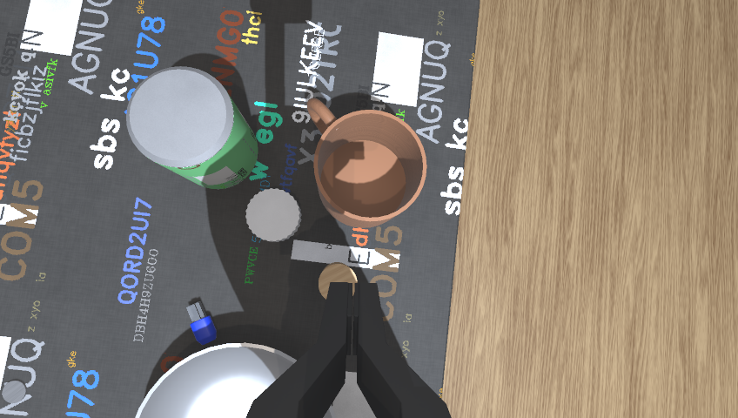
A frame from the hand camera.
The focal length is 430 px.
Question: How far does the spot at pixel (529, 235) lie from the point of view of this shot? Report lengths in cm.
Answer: 112.4cm.

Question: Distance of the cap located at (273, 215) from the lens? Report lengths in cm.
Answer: 38.5cm.

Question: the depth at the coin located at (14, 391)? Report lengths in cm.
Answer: 37.0cm.

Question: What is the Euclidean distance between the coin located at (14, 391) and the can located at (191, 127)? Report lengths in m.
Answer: 0.292m.

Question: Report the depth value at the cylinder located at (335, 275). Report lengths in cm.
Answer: 33.0cm.

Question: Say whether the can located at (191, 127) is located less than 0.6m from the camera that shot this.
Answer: Yes.

